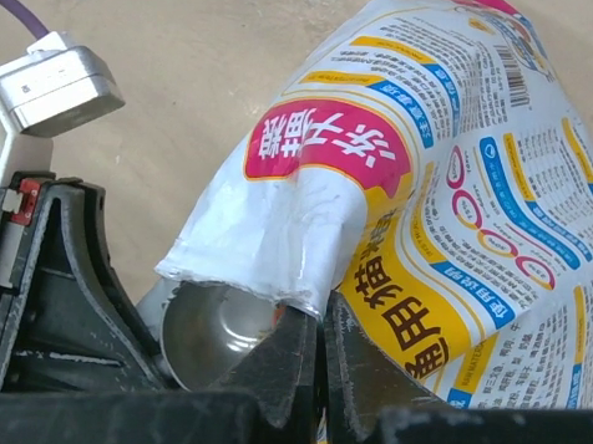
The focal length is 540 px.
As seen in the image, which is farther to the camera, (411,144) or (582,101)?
(582,101)

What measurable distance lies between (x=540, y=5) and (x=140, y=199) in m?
0.372

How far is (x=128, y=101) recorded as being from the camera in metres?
0.512

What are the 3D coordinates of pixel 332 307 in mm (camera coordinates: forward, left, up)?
(127, -8, -20)

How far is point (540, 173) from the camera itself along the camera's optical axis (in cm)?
24.5

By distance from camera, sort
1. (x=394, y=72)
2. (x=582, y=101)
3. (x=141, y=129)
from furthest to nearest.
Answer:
(x=141, y=129)
(x=582, y=101)
(x=394, y=72)

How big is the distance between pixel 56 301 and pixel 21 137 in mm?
75

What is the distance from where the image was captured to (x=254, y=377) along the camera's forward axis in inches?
3.39

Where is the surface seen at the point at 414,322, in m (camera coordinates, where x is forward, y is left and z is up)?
(0.168, -0.037, -0.032)

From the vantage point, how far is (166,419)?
0.108ft

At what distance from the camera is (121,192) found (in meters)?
0.506

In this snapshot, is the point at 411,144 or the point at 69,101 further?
the point at 69,101

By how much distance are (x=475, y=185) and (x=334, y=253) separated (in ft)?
0.326

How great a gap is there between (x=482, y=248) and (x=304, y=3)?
13.40 inches

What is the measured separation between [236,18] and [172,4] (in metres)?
0.066

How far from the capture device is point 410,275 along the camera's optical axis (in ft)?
0.574

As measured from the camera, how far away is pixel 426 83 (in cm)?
19.6

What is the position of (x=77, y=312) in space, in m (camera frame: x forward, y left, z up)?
(0.256, 0.102, -0.042)

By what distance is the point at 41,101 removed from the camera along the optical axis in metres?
0.235

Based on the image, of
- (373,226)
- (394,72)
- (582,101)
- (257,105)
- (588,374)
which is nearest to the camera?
(373,226)

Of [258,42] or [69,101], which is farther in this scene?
[258,42]

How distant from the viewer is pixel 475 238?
0.199m

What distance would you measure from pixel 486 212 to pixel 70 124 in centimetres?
18.9
